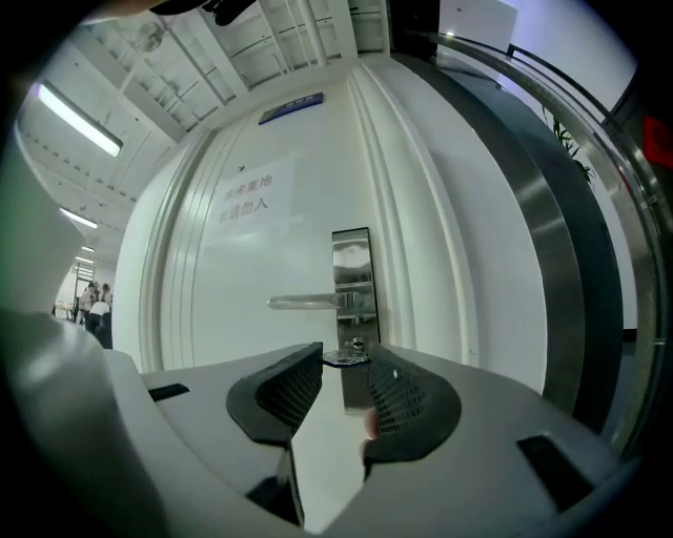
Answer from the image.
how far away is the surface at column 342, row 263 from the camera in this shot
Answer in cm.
27.2 cm

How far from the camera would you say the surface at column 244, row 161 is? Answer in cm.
44.2 cm

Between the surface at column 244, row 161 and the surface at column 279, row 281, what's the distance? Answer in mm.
466 mm

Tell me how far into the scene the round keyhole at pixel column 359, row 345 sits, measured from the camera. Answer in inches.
9.0 in

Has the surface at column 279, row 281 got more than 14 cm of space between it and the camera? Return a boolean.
true

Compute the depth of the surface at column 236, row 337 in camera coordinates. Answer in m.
0.294 m

